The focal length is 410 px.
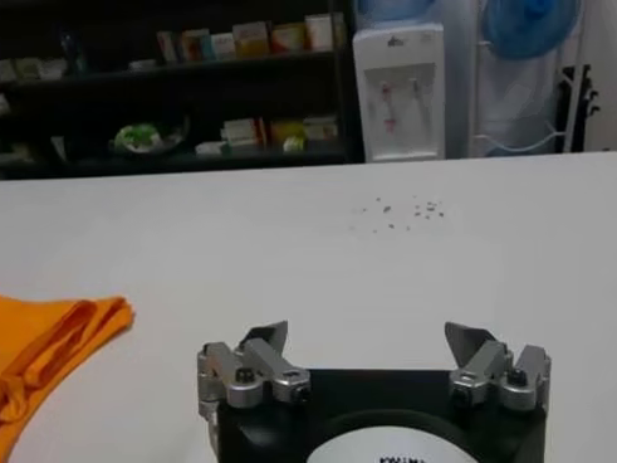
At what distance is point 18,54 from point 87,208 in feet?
6.294

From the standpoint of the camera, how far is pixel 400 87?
1.393 metres

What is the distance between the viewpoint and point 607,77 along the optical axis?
150.3 cm

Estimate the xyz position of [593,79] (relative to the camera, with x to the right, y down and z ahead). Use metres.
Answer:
(1.130, -0.601, 1.519)

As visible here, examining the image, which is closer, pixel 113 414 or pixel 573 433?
pixel 573 433

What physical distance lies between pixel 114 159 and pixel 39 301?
5.579ft

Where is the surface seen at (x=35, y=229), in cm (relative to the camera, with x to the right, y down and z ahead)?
(-40.9, -0.3, 65.8)

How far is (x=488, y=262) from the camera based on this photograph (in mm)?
392

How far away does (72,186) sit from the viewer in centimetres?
80.1

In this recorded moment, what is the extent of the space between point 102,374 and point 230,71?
1.727 meters

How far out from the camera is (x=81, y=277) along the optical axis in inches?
20.16

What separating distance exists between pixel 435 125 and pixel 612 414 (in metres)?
1.320

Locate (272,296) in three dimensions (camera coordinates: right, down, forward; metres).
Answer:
(-0.035, 0.064, 0.411)

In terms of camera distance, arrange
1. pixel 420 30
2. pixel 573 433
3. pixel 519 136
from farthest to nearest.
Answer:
1. pixel 519 136
2. pixel 420 30
3. pixel 573 433

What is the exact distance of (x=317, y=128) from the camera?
5.867ft

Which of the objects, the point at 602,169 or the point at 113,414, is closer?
the point at 113,414

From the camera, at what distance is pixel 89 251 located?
1.855 ft

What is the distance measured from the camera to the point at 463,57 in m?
1.603

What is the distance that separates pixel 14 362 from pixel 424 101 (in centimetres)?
134.8

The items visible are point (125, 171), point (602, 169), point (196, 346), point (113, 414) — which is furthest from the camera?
point (125, 171)

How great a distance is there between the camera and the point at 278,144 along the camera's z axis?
6.088 feet

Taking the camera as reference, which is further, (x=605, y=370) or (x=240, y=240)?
(x=240, y=240)

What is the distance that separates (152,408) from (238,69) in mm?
1761
